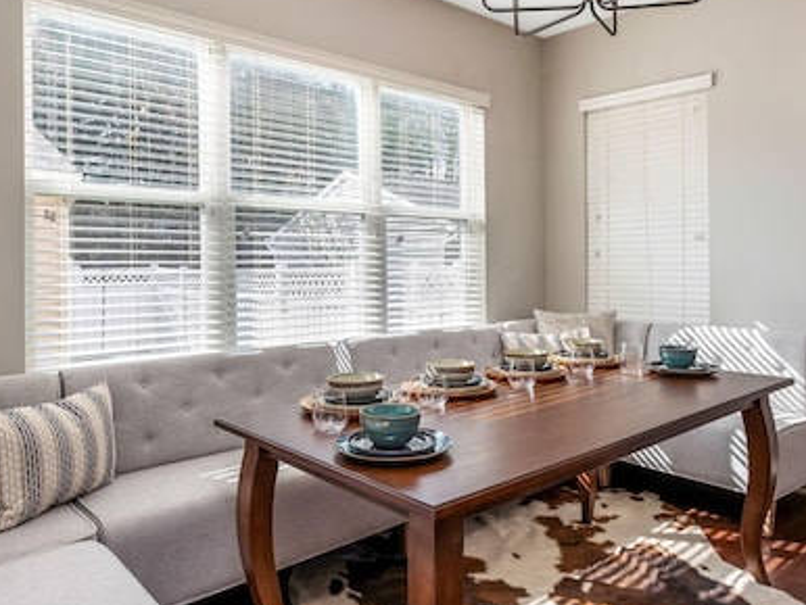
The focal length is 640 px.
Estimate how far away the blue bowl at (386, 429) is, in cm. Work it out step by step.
Opposite edges: (360, 423), (420, 423)
Physical size ≈ 13.6 cm
Size in the image = 420 - 360 = 60 px
Depth = focal length · physical size / size in the image = 640 · 13.6 / 60 = 145.1 cm
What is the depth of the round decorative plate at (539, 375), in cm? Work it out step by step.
Opposite edges: (485, 373), (566, 372)
Physical size ≈ 29.0 cm
Size in the image = √((566 - 485)² + (373 - 372)²) = 81 px
Depth = focal length · physical size / size in the image = 640 · 29.0 / 81 = 229.1 cm
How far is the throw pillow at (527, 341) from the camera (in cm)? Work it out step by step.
Opposite edges: (500, 340), (561, 344)
Physical size ≈ 35.0 cm
Size in the image = √((561 - 500)² + (344 - 340)²) = 61 px
Depth = focal length · physical size / size in the image = 640 · 35.0 / 61 = 367.2 cm
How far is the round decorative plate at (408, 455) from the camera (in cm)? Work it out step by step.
Opposite edges: (336, 449), (451, 446)
Physical size ≈ 26.3 cm
Size in the image = √((451 - 336)² + (449 - 446)²) = 115 px
Depth = focal length · physical size / size in the image = 640 · 26.3 / 115 = 146.4 cm
